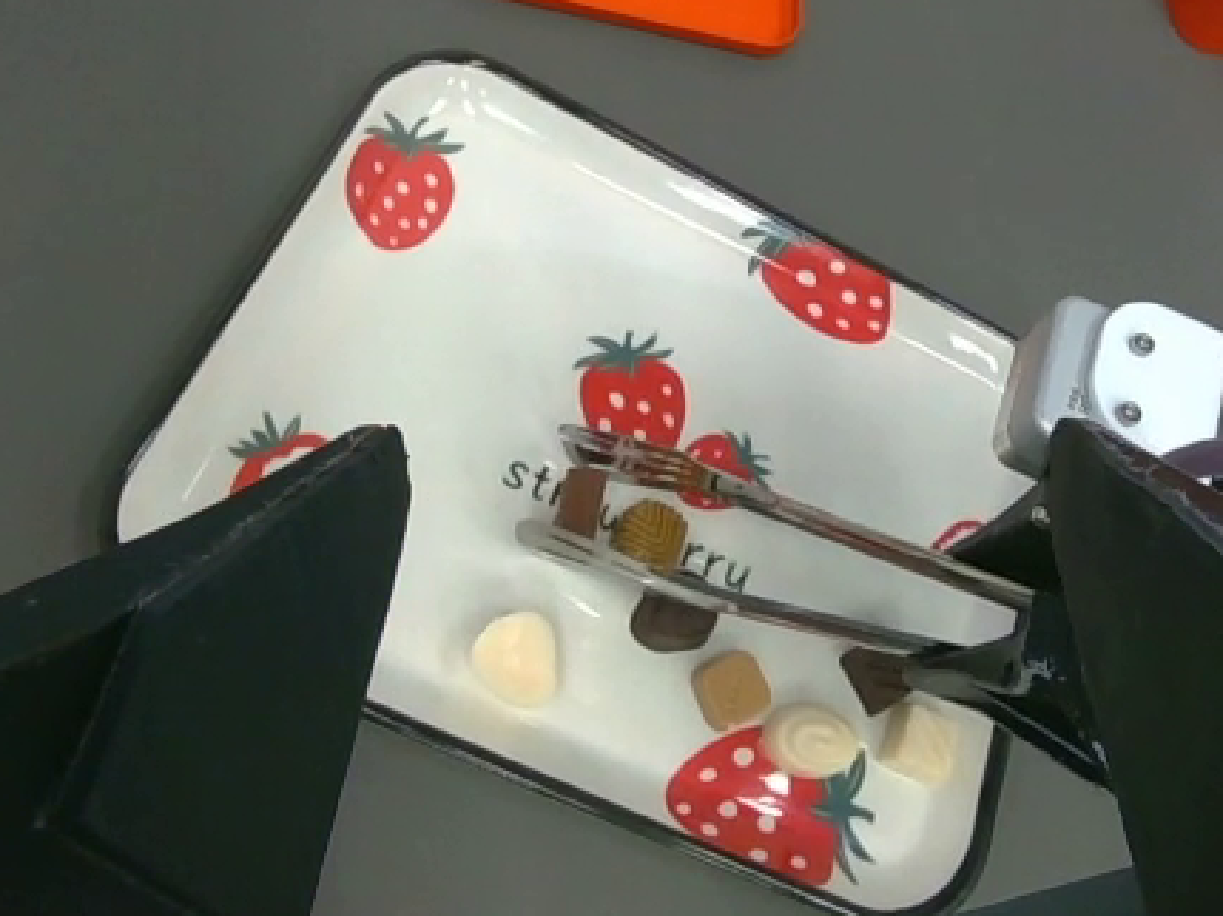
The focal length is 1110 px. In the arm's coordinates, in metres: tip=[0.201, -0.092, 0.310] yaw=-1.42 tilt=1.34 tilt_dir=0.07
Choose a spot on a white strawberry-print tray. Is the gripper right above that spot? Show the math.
White strawberry-print tray: at (496, 274)
Where the gripper would land: (448, 694)
Offset right in the image ≈ 0.000 m
Offset up in the image ≈ 0.169 m
Image right, in the arm's axes = (cos(yaw), sin(yaw)) = (cos(-1.42), sin(-1.42)) = (0.150, -0.989)
Image up, in the arm's axes = (-sin(yaw), cos(yaw)) = (0.989, 0.150)
Move = offset right * image right + offset up * image up = 0.000 * (0.150, -0.989) + 0.169 * (0.989, 0.150) = (0.167, 0.025) m
New position = tip + move = (0.201, -0.092) + (0.167, 0.025) = (0.368, -0.067) m
Length of the move = sqrt(0.167^2 + 0.025^2) = 0.169 m
Lined up (within 0.02 m)? 0.169 >= 0.02, so no
